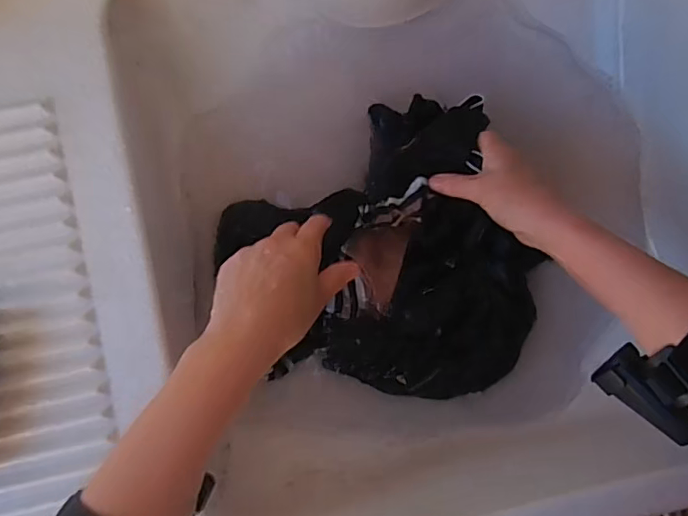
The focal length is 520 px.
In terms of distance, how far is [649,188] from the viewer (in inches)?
20.55

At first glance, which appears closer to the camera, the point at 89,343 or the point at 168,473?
the point at 168,473

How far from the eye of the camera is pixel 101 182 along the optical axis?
42.9 cm

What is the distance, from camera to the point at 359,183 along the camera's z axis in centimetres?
54.2

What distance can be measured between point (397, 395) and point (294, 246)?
9.51 inches

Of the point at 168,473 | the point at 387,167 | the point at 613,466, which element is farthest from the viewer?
the point at 387,167

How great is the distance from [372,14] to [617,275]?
1.125ft

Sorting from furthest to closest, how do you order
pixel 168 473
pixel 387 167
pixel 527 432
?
pixel 387 167 > pixel 527 432 > pixel 168 473

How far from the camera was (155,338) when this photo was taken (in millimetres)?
426

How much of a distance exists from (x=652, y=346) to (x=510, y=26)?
1.185ft

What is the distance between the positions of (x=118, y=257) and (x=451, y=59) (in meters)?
0.378

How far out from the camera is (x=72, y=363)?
1.375 feet

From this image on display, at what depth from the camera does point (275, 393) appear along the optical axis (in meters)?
0.523

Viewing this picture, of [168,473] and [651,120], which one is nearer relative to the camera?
[168,473]

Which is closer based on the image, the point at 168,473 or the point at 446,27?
the point at 168,473

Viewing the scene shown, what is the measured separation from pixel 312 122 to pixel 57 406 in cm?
34.1

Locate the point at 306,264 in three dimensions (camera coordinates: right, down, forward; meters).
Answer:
(-0.025, 0.004, 0.353)

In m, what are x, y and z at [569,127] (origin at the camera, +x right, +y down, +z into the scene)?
(0.252, -0.146, 0.557)

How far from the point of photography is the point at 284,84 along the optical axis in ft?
1.754

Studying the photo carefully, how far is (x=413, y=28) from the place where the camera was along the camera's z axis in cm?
51.8

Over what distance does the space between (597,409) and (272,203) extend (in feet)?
1.199

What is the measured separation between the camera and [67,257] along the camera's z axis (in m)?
0.422

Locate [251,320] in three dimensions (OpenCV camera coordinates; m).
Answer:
(-0.056, 0.039, 0.326)
